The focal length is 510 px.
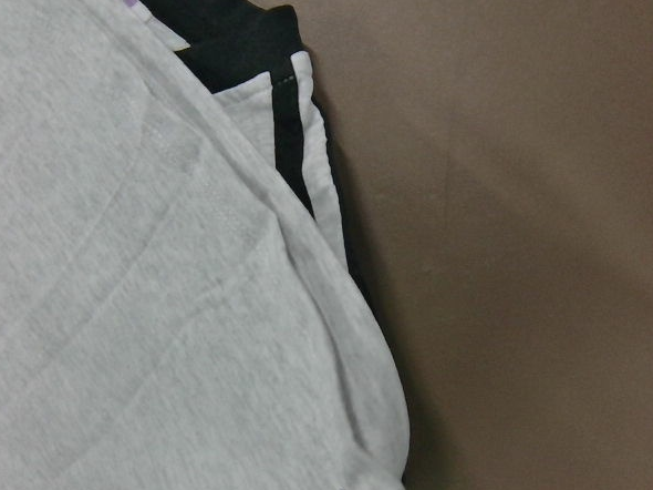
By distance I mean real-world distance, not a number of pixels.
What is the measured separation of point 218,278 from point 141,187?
54mm

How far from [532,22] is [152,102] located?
0.157 m

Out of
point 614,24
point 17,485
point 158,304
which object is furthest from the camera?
point 17,485

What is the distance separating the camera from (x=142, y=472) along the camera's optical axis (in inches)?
8.94

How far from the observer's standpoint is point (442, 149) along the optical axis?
0.199m

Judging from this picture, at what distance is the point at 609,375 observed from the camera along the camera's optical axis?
18.5 cm

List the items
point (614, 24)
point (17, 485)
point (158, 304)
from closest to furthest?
1. point (614, 24)
2. point (158, 304)
3. point (17, 485)

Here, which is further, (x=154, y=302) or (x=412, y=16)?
(x=154, y=302)

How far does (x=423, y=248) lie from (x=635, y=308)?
0.078 meters

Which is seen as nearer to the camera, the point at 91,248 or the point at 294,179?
the point at 294,179

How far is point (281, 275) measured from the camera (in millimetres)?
207

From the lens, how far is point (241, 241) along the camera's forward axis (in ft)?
0.696

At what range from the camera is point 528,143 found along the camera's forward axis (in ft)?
0.627

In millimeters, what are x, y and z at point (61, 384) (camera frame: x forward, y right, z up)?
(239, -124, -65)

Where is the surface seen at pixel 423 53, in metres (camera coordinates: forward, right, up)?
(0.200, 0.038, 0.075)

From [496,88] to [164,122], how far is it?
0.449 ft

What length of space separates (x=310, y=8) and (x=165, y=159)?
8.8cm

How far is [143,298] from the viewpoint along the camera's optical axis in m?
0.226

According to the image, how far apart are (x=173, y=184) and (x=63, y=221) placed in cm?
5.9

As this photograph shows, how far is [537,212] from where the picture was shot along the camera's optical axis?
19.1 cm

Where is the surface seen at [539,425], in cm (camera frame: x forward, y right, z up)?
(19.1, 8.0, -6.7)

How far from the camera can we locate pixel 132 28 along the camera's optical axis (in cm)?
22.6

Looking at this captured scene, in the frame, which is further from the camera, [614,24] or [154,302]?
[154,302]
